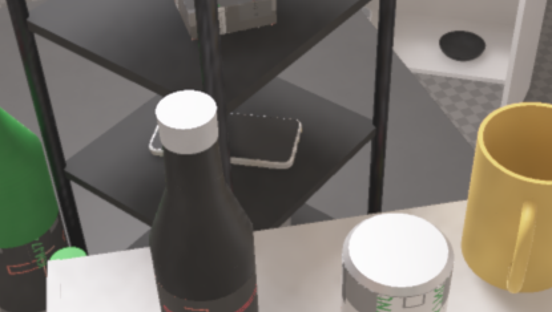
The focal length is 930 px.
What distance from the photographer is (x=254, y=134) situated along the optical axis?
94.3 cm

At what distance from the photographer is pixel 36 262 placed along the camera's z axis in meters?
0.92

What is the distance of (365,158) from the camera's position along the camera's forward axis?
1.20m

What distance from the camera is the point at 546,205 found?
0.61m

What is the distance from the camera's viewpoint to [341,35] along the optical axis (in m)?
1.41

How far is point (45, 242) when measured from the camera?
911mm
